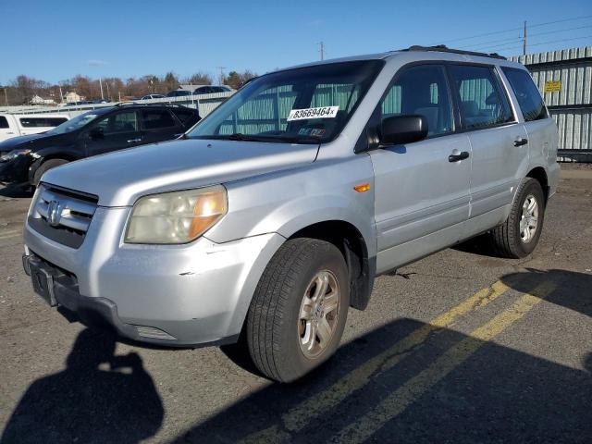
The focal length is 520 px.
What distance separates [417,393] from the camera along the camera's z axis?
2766 millimetres

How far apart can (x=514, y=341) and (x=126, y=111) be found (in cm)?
867

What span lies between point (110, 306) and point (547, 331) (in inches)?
109

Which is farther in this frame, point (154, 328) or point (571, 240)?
point (571, 240)

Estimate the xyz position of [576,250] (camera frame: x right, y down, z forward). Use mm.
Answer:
(2912, 293, 5371)

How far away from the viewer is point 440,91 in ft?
12.9

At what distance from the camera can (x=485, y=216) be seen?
4.28 m

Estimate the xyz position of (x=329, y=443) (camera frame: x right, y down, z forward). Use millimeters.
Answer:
(156, 1021, 2387)

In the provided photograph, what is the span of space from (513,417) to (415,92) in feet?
7.49

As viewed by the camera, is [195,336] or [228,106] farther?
[228,106]

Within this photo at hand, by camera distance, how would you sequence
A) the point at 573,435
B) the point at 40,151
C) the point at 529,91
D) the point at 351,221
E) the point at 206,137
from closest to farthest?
the point at 573,435
the point at 351,221
the point at 206,137
the point at 529,91
the point at 40,151

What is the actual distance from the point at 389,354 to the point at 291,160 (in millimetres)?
1346

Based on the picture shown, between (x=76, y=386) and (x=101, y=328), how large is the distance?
2.12 ft

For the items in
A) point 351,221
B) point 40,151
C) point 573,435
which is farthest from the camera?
point 40,151

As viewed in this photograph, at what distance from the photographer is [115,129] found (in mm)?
9992

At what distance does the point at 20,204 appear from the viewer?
9406 millimetres

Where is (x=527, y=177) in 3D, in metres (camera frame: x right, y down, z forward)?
(2.21, -0.43, 4.93)

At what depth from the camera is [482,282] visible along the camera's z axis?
4457mm

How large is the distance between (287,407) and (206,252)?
957 mm

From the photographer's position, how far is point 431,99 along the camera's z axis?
3859 millimetres

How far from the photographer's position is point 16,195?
10578 mm

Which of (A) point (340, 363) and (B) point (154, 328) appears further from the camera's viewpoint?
(A) point (340, 363)

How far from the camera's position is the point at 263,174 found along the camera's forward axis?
2.73 metres
